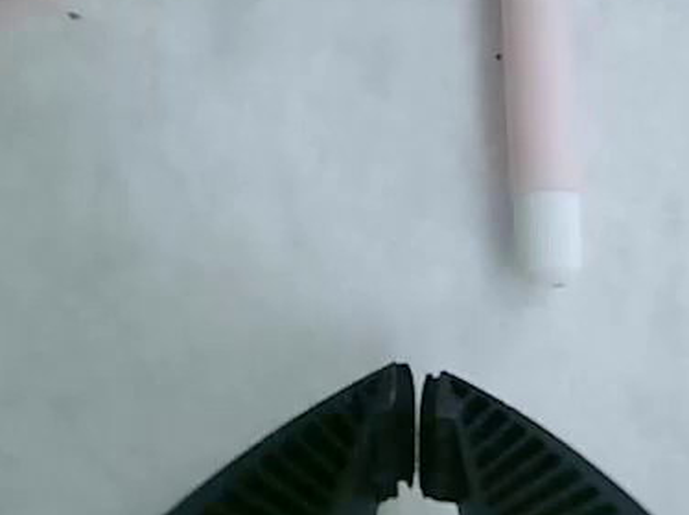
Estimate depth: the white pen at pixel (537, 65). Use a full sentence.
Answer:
Measured from the camera, the white pen at pixel (537, 65) is 15.1 centimeters away.
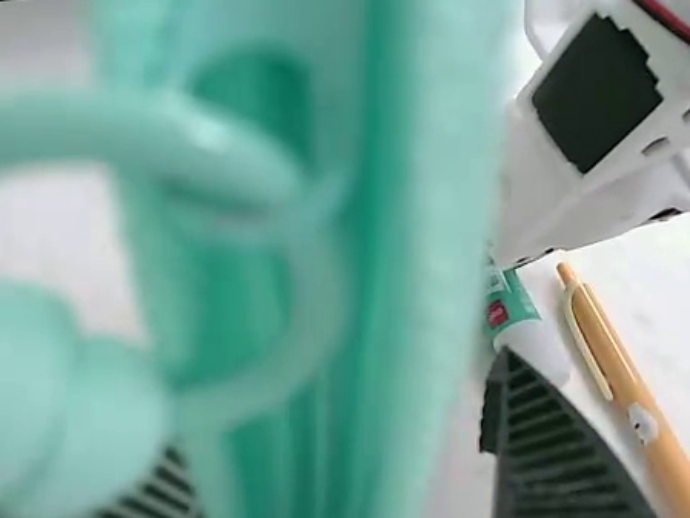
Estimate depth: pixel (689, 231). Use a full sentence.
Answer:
Measured from the camera, pixel (689, 231) is 28.2 centimeters away.
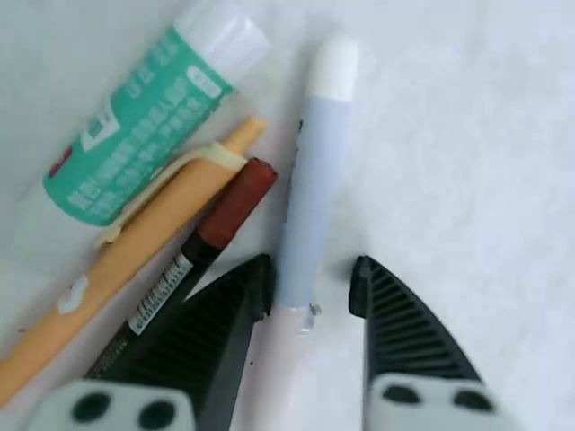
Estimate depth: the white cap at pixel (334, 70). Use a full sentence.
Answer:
Measured from the camera, the white cap at pixel (334, 70) is 10.5 centimeters away.
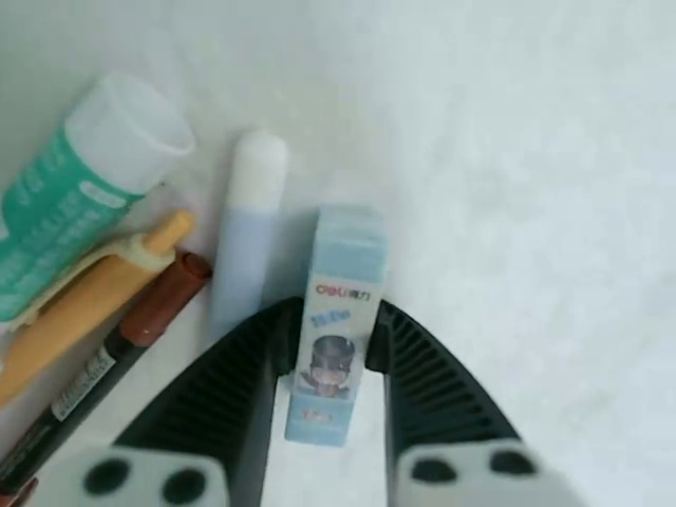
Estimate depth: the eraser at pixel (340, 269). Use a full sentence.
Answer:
Measured from the camera, the eraser at pixel (340, 269) is 10.8 centimeters away.
